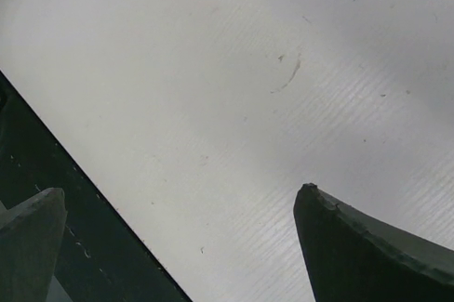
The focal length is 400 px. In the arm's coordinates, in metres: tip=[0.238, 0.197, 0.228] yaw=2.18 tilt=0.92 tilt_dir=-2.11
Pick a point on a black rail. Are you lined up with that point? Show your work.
Black rail: pixel (95, 226)
Where the gripper would land if it went straight down: (303, 151)
Offset right in the picture ≈ -0.230 m
Offset up in the picture ≈ -0.093 m
Picture right, in the arm's axes = (cos(yaw), sin(yaw)) = (cos(2.18), sin(2.18)) = (-0.572, 0.820)
Picture up, in the arm's axes = (-sin(yaw), cos(yaw)) = (-0.820, -0.572)
Move = offset right × picture right + offset up × picture up = -0.230 × (-0.572, 0.820) + (-0.093) × (-0.820, -0.572) = (0.208, -0.135) m
Target = tip + move = (0.238, 0.197) + (0.208, -0.135) = (0.446, 0.062) m
Distance to move = √(0.208² + (-0.135)²) = 0.248 m
Lined up (within 0.02 m)? 0.248 ≥ 0.02, so no
